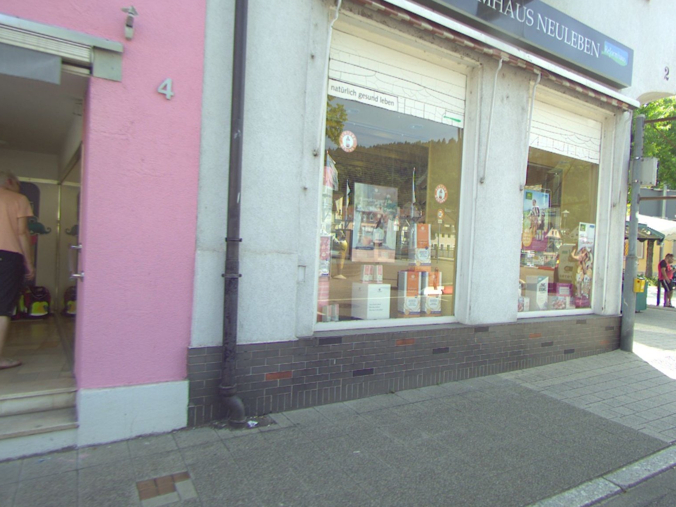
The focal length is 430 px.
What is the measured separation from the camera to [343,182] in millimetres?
13785

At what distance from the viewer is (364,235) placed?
4912 millimetres

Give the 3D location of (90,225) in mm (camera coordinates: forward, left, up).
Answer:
(3053, 1739, 191)

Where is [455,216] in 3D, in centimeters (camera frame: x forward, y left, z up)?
(509, -137, 42)

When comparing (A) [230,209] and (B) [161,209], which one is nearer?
(B) [161,209]

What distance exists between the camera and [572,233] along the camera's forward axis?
6.82 metres

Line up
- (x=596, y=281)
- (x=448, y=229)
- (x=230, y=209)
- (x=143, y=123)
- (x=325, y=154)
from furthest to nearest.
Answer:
(x=325, y=154)
(x=596, y=281)
(x=448, y=229)
(x=230, y=209)
(x=143, y=123)

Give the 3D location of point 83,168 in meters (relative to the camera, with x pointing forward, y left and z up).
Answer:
(3.02, 1.77, 0.57)

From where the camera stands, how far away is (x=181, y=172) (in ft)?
11.0

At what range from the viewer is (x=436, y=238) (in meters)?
5.40

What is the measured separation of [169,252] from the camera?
3340 millimetres

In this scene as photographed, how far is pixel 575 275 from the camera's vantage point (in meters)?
6.60

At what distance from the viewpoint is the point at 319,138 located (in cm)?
395

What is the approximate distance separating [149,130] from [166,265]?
0.97 m

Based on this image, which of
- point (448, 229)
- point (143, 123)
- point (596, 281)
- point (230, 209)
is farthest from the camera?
point (596, 281)

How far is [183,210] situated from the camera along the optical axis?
338cm

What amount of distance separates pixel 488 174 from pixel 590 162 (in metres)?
2.59

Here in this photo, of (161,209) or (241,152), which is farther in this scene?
(241,152)

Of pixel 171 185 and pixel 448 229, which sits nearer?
pixel 171 185

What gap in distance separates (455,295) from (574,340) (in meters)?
2.31

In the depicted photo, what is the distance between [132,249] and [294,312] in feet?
4.62

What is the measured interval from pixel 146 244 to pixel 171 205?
34 centimetres

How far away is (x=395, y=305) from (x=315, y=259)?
4.36 feet
